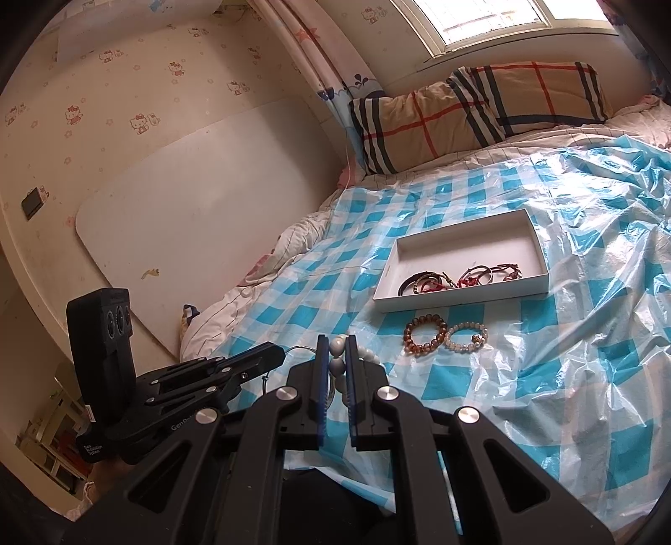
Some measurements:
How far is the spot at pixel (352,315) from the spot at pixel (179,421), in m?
About 0.400 m

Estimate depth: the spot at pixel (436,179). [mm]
About 820 mm

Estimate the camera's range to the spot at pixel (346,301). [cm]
About 53.3 cm

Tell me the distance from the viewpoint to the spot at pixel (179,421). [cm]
About 10.8 cm

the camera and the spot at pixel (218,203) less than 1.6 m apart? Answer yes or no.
Yes

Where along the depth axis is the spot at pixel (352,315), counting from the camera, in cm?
About 49.0 cm

